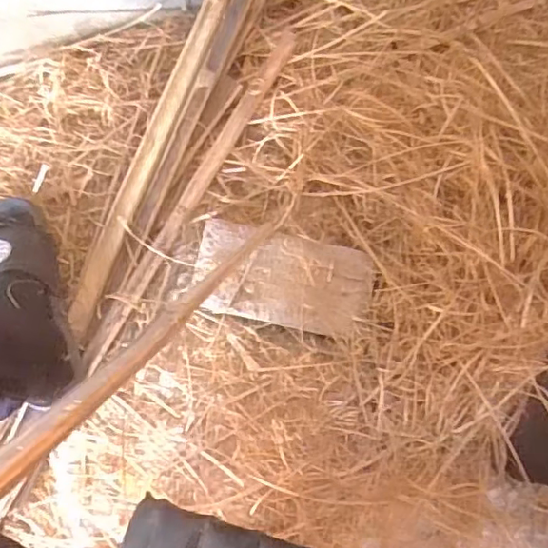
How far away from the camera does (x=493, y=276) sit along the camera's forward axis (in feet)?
2.085

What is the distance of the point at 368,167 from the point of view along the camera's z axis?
2.347 feet

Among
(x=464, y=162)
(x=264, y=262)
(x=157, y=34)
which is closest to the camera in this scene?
(x=464, y=162)

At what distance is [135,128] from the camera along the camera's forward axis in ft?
2.444

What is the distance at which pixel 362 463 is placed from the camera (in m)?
0.647

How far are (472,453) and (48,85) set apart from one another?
0.695m

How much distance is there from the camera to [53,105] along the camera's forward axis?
0.729 meters

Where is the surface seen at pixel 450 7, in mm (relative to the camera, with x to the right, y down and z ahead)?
(244, -368, 789)

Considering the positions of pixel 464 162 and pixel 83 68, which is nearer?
pixel 464 162

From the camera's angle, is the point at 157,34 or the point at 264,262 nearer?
the point at 264,262

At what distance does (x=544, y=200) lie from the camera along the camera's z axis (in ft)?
2.266

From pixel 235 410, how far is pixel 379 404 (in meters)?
0.175

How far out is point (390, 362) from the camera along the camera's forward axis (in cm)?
64.3

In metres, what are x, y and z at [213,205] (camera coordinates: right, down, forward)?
(-0.078, -0.088, 0.736)

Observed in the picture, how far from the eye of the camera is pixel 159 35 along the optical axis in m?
0.762

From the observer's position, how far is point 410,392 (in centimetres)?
63.0

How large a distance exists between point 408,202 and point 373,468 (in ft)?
1.025

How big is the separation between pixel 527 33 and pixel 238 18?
1.315 ft

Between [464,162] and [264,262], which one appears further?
[264,262]

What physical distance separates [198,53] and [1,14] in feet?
0.760

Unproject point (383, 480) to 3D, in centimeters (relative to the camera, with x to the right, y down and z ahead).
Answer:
(11.9, 22.5, 62.1)

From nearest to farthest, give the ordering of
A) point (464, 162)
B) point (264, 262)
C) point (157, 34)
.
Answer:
point (464, 162) → point (264, 262) → point (157, 34)

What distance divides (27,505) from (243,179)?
48.9 centimetres
